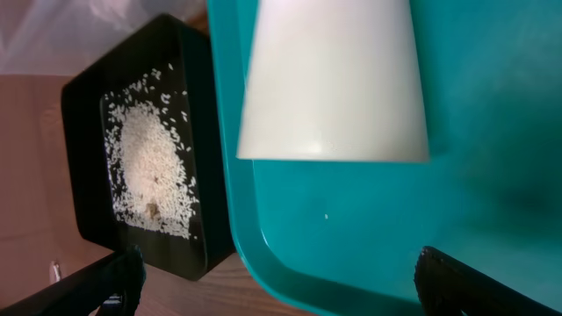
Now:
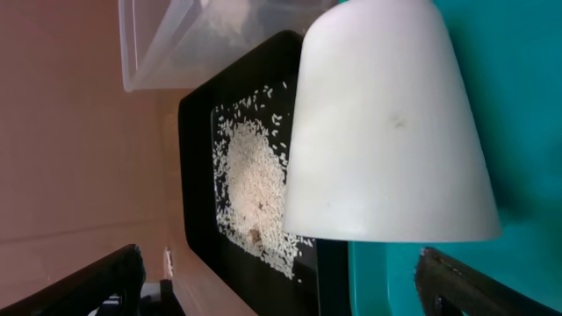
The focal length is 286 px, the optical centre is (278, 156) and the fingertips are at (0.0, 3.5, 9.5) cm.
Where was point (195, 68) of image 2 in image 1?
[80, 54]
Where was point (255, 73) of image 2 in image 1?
[143, 57]
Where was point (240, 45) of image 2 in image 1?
[125, 29]
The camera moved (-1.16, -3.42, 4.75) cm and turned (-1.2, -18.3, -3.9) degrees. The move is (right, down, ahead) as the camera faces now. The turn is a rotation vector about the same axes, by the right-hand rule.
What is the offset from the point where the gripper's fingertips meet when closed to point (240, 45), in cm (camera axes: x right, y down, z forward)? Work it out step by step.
Same point in image 1: (125, 29)
Lens distortion: small, but there's too little parallax to triangulate reliably
Depth ~ 21.6 cm
Right of the camera = (x - centre x) * depth / focal length = (240 - 278) * 21.6 / 286 = -2.9 cm
Down from the camera = (y - centre y) * depth / focal length = (45 - 156) * 21.6 / 286 = -8.4 cm
Offset = (right, down, depth) - fingertips = (-2.9, -8.4, 21.6) - (0.0, 3.5, 9.5) = (-2.9, -11.9, 12.1) cm
Between the fingers? no
